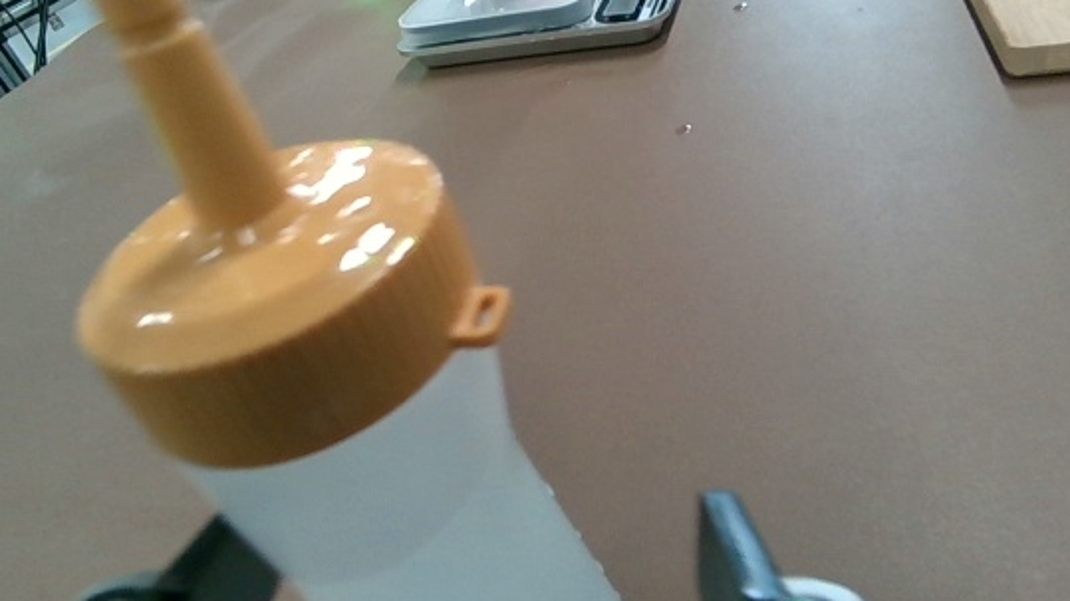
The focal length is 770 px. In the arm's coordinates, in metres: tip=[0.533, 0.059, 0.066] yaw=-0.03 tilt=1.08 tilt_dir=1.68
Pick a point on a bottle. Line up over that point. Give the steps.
Bottle: at (403, 526)
Spot straight below the gripper: (494, 510)
Offset right in the image ≈ -0.001 m
Offset up in the image ≈ -0.028 m
Image right, in the arm's axes = (cos(yaw), sin(yaw)) = (cos(-0.03), sin(-0.03)) = (1.000, -0.030)
Image up, in the arm's axes = (-sin(yaw), cos(yaw)) = (0.030, 1.000)
Move = offset right × image right + offset up × image up = -0.001 × (1.000, -0.030) + (-0.028) × (0.030, 1.000) = (-0.002, -0.028) m
Target = tip + move = (0.533, 0.059) + (-0.002, -0.028) = (0.531, 0.031) m
Distance to move = √((-0.002)² + (-0.028)²) = 0.028 m
Lined up already (within 0.02 m)? 0.028 ≥ 0.02, so no
